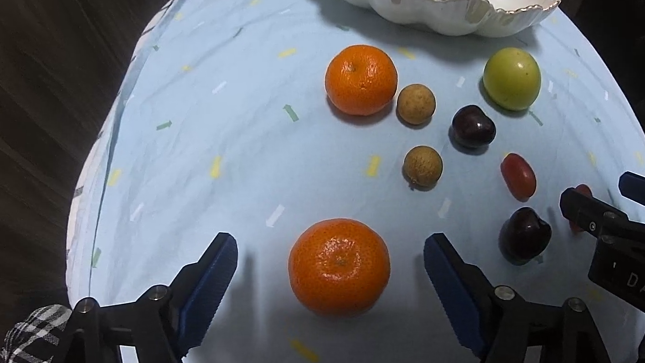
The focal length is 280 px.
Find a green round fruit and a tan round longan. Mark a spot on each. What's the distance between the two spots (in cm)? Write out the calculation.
Green round fruit: pixel (512, 79), depth ≈ 16.1 cm
Tan round longan: pixel (416, 104), depth ≈ 16.8 cm
Difference in the image plane ≈ 7.7 cm
Depth difference = 16.8 − 16.1 = 0.7 cm
Straight-line distance = √(difference in the image plane² + depth difference²) = √(7.7² + 0.7²) = 7.7 cm
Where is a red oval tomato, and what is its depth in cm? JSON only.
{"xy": [518, 174], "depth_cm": 14.6}
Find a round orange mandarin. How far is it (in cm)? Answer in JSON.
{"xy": [339, 267], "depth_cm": 10.8}
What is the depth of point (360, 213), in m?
0.15
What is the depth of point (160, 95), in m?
0.20
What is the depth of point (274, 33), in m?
0.23
